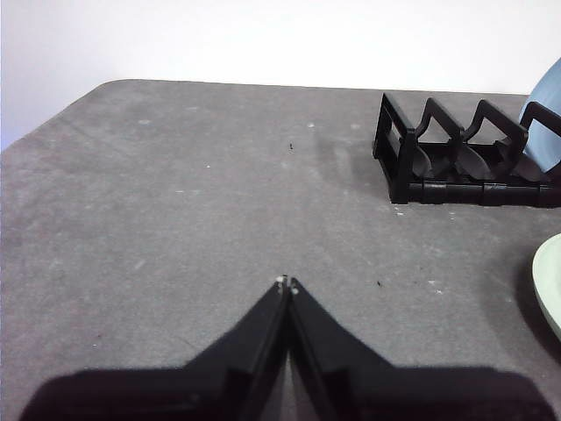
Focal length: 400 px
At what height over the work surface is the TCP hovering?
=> 12.7 centimeters
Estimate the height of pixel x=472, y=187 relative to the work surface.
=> 1.7 centimeters
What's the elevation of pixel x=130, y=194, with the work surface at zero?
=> 0.0 centimeters
